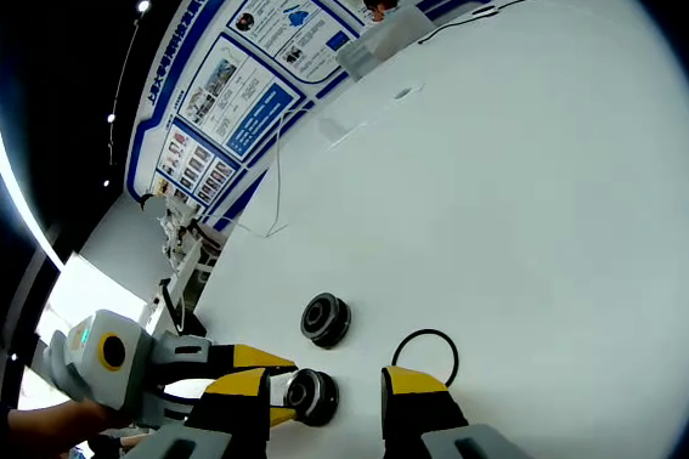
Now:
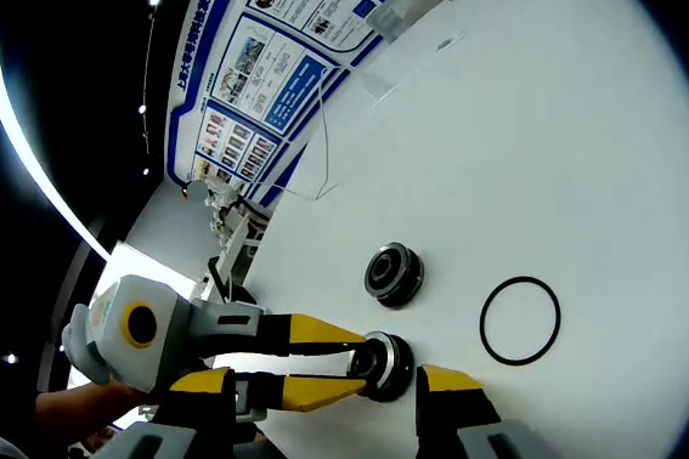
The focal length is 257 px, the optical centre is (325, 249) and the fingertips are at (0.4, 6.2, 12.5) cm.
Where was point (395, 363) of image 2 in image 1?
[321, 396]
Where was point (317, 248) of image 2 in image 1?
[263, 286]
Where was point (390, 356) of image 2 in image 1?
[317, 390]
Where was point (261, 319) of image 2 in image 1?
[210, 349]
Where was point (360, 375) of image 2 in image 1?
[293, 404]
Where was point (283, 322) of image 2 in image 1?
[228, 351]
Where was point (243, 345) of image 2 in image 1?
[195, 371]
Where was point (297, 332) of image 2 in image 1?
[239, 359]
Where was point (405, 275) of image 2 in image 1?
[333, 321]
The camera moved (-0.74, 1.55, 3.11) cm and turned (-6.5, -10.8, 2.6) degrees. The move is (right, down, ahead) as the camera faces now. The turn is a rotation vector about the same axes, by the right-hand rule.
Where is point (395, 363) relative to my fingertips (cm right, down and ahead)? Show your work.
Match in image 1: (321, 396)
Lens distortion: too large to triangulate
Depth ~ 13.0 cm
Right of the camera ~ 3.9 cm
Down from the camera ~ 6.4 cm
Offset = (right, down, depth) - fingertips = (3.9, 6.4, 13.0) - (0.4, 6.2, 12.5) = (3.5, 0.2, 0.5) cm
Is that point where the fingertips would close? maybe
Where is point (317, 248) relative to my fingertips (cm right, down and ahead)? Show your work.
Match in image 1: (263, 286)
Lens distortion: small
With the camera's turn undone = (263, 286) rotated by (6.5, 10.8, -2.6) degrees = (314, 258)
Disparity in y = 258 - 248 = 10 px
Pixels from centre = 258 - 249 = 9 px
Depth = (focal length * move down - pixels from centre * move ahead) / disparity = (257 * 1.55 - 9 * 3.11) / 10 = (398.35 - 27.99) / 10 = 370.36 / 10 = 37.0 cm
Right of the camera = (x - centre x) * depth / focal length = (317 - 325) * 37.0 / 257 = -1.2 cm
Down from the camera = (y - centre y) * depth / focal length = (248 - 249) * 37.0 / 257 = -0.1 cm
Offset = (right, down, depth) - fingertips = (-1.2, -0.1, 37.0) - (0.4, 6.2, 12.5) = (-1.6, -6.3, 24.5) cm
Is that point where the fingertips would close? no
